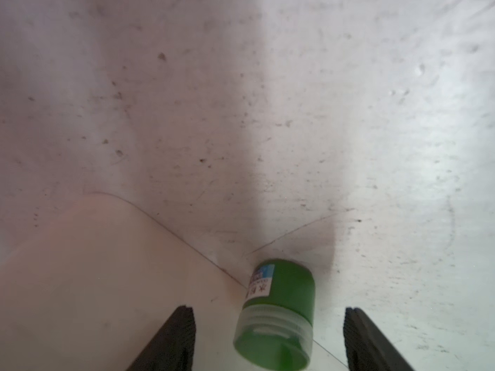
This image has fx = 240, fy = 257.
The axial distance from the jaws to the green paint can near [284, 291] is 0.8 cm.
